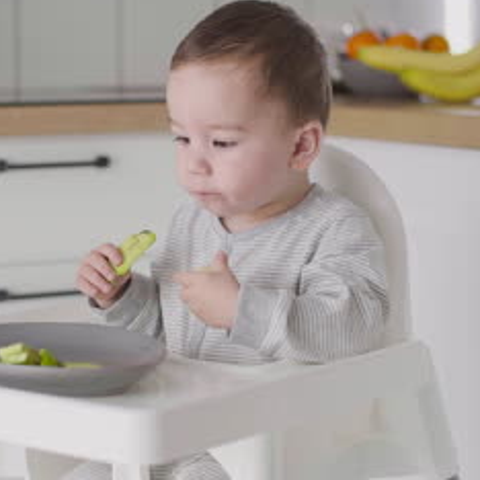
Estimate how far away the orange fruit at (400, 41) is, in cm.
254.5
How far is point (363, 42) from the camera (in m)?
2.588
